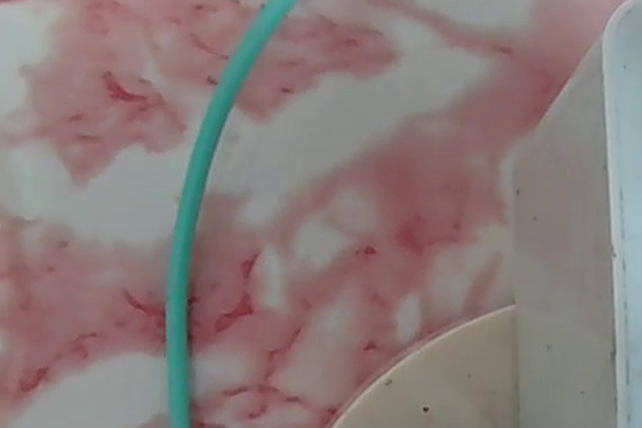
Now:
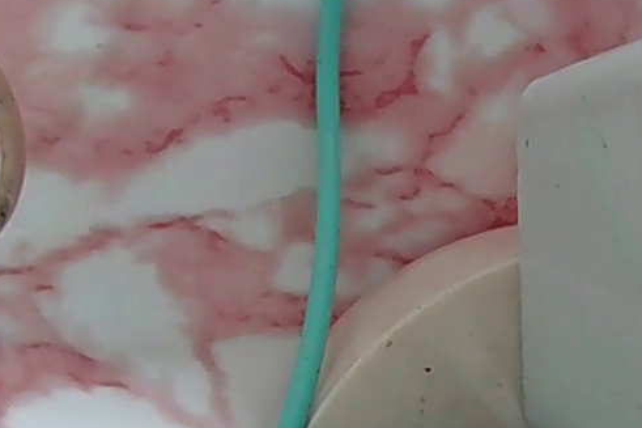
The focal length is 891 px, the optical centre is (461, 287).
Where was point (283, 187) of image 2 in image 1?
[140, 415]
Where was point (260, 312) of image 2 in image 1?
out of view
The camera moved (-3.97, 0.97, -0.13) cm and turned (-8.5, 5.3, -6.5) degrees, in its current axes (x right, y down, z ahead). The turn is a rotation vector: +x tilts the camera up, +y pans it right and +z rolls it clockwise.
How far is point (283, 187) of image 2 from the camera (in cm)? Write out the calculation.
In image 1: (140, 415)
Lens distortion: too large to triangulate
Estimated depth ≈ 13.9 cm
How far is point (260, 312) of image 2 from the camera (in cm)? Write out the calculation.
In image 1: out of view, so can't triangulate
Estimated depth ≈ 14.0 cm
